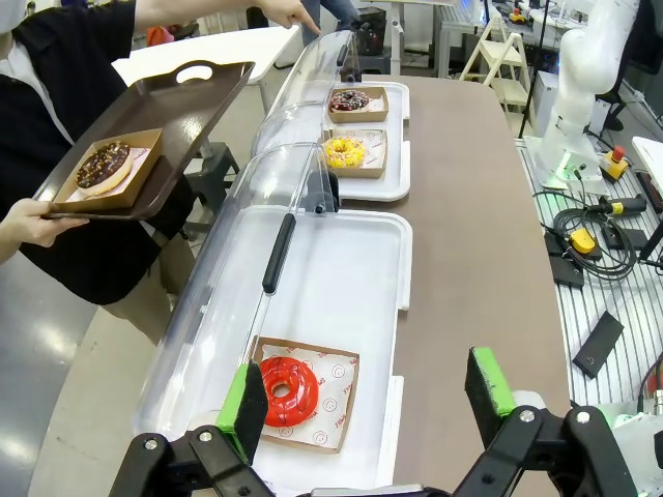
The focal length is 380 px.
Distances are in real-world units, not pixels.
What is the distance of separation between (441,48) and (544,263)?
5.993ft

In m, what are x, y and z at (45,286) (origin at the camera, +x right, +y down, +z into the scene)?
(-1.686, 0.198, 1.760)

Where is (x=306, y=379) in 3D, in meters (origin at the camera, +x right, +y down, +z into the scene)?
(-0.030, 0.155, 0.441)

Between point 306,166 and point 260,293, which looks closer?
point 260,293

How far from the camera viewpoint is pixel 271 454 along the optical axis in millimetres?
400

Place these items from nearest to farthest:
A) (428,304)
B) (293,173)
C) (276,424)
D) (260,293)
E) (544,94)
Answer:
1. (260,293)
2. (276,424)
3. (293,173)
4. (428,304)
5. (544,94)

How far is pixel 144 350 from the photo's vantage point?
1497 millimetres

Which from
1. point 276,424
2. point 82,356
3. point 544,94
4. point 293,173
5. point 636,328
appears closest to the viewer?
point 276,424

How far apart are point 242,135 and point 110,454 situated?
6.893ft

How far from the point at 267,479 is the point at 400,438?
168 millimetres

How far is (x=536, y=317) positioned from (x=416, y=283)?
0.195m

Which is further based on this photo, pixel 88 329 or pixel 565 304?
pixel 88 329

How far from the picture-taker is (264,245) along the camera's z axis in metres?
0.396

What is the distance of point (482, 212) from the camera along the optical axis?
644mm

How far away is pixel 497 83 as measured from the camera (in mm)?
1949

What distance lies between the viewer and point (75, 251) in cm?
54.9

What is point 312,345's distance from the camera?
472mm

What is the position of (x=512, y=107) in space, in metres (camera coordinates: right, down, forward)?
(1.153, -0.924, 2.067)

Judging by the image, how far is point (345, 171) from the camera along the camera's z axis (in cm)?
69.7

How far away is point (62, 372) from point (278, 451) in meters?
1.631

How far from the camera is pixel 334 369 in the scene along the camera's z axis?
0.474 meters

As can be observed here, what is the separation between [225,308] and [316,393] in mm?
166

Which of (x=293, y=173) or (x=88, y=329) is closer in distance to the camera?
(x=293, y=173)
